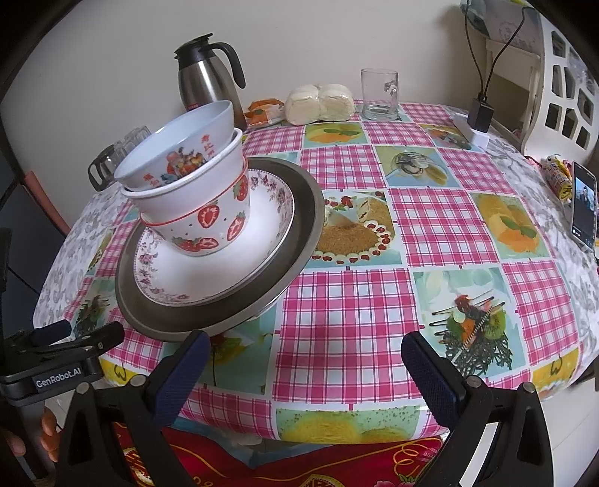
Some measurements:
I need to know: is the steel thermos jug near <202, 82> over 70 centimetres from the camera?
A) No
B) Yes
A)
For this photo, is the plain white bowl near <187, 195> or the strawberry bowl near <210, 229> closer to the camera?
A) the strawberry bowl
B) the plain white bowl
B)
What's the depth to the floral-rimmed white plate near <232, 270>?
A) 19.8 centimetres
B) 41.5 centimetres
A)
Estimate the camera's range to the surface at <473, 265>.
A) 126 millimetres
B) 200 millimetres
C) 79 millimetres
B)
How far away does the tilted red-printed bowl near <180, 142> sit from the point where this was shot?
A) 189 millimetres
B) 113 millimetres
B)
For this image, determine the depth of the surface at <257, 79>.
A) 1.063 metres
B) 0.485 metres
B)
